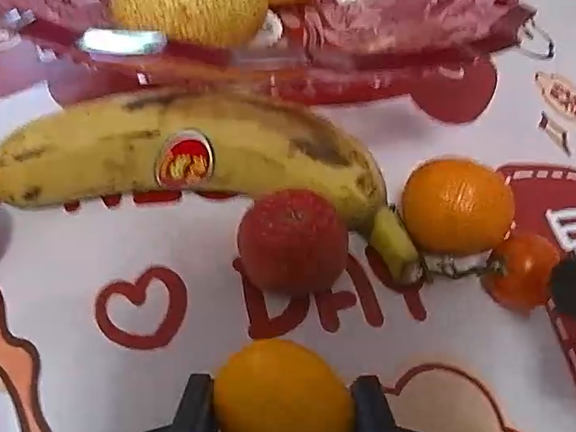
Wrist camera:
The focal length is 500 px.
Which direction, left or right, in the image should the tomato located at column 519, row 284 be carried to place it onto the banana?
left
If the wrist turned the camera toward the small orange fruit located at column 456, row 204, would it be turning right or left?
right
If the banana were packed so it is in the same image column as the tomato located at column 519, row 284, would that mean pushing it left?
no
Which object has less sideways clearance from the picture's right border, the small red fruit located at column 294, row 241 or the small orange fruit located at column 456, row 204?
the small orange fruit
